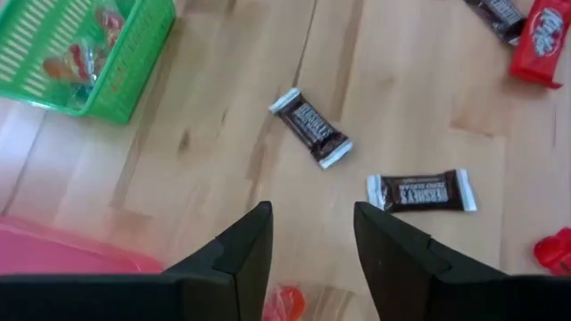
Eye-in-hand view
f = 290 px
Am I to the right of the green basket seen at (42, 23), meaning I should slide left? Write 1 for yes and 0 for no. 1
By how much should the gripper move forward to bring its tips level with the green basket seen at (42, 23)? Approximately 18.3 cm
